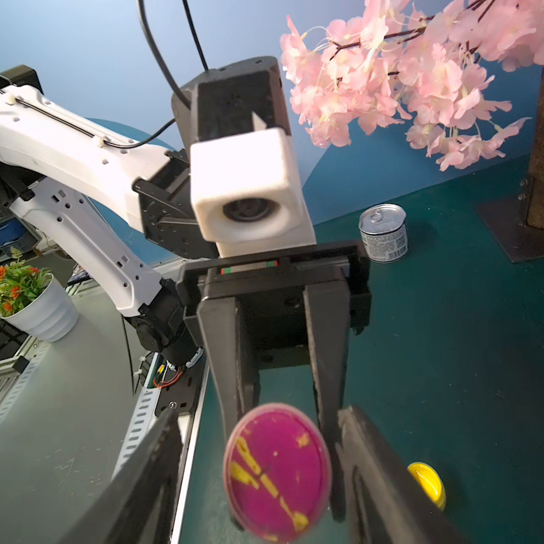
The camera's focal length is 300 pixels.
the tin can at (382, 220) longest dimension: 0.098 meters
closest to lens, the lid at (276, 458) or the tin can at (382, 220): the lid
